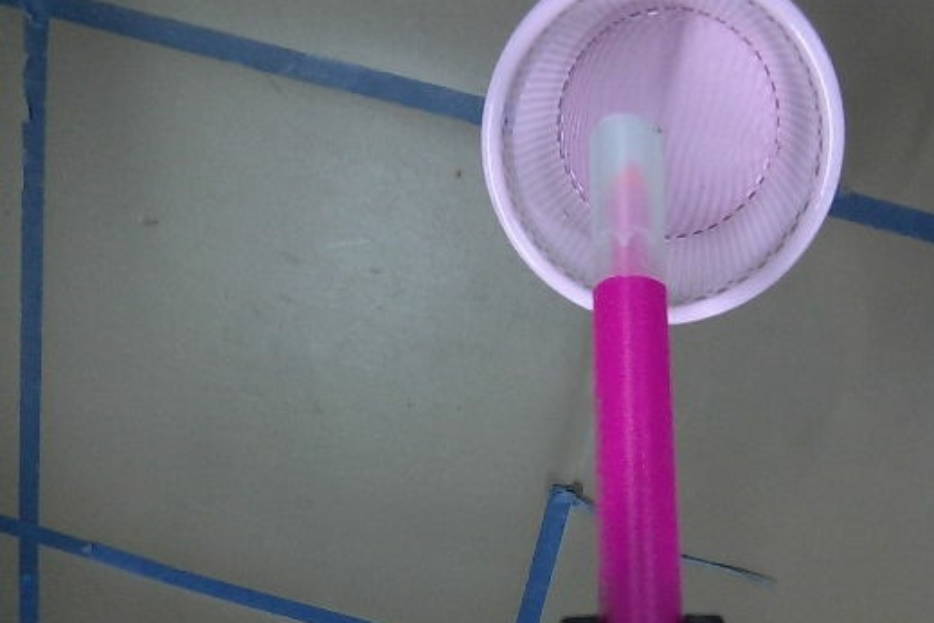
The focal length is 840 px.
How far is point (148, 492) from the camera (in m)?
0.378
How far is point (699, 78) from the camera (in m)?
0.283
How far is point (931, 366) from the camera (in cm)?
31.6
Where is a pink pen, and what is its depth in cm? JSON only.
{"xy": [630, 296], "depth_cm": 16.6}
